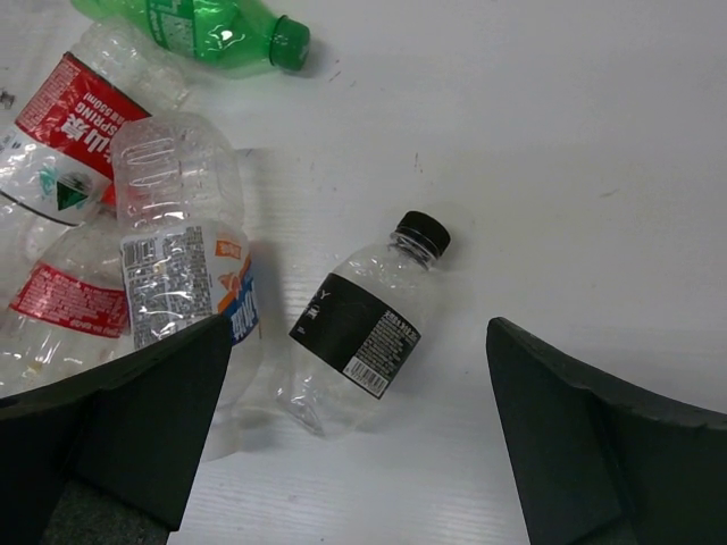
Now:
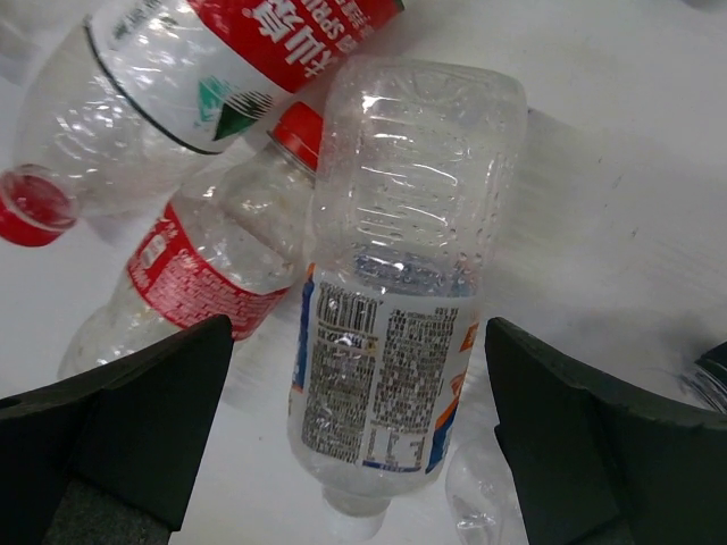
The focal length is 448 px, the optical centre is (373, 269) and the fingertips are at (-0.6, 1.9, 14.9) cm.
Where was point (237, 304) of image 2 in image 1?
[85, 298]
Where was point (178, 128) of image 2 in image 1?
[32, 202]
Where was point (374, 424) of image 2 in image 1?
[175, 320]
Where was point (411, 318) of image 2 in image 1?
[174, 239]
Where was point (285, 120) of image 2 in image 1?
[106, 193]
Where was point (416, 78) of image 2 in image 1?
[143, 128]
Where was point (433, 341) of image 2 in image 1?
[191, 248]
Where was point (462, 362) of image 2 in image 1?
[224, 266]
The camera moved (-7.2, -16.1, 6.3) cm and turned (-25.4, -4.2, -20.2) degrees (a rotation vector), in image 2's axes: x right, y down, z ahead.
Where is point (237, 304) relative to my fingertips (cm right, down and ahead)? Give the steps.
In image 1: (85, 298)
Lens distortion: small
Corrected for the turn = (85, 298) rotated by (25.4, 4.2, 20.2) degrees = (142, -10)
Shift in y = -10 - 304 = -314 px
Pixels from centre = -10 - 269 = -279 px
Depth = (focal length · move down - pixels from centre · move ahead) / shift = (448 · (-16.1) - (-279) · 6.3) / (-314) = (-7212.8 - (-1757.7)) / (-314) = -5455.1 / (-314) = 17.4 cm
Right of the camera = (x - centre x) · depth / focal length = (237 - 373) · 17.4 / 448 = -5.3 cm
Down from the camera = (y - centre y) · depth / focal length = (304 - 269) · 17.4 / 448 = 1.4 cm
Offset = (right, down, depth) - fingertips = (-5.3, 1.4, 17.4) - (-0.6, 1.9, 14.9) = (-4.7, -0.5, 2.5) cm
If I closed now, would that point be between the fingertips? no
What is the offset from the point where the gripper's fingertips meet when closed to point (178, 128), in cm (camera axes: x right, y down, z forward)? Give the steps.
In image 1: (32, 202)
Lens distortion: small
Corrected for the turn = (32, 202) rotated by (25.4, 4.2, 20.2) degrees = (93, -161)
Shift in y = -161 - 128 = -289 px
Pixels from centre = -161 - 269 = -430 px
Depth = (focal length · move down - pixels from centre · move ahead) / shift = (448 · (-16.1) - (-430) · 6.3) / (-289) = (-7212.8 - (-2709)) / (-289) = -4503.8 / (-289) = 15.6 cm
Right of the camera = (x - centre x) · depth / focal length = (178 - 373) · 15.6 / 448 = -6.8 cm
Down from the camera = (y - centre y) · depth / focal length = (128 - 269) · 15.6 / 448 = -4.9 cm
Offset = (right, down, depth) - fingertips = (-6.8, -4.9, 15.6) - (-0.6, 1.9, 14.9) = (-6.2, -6.8, 0.7) cm
If I closed now, would that point be between the fingertips? no
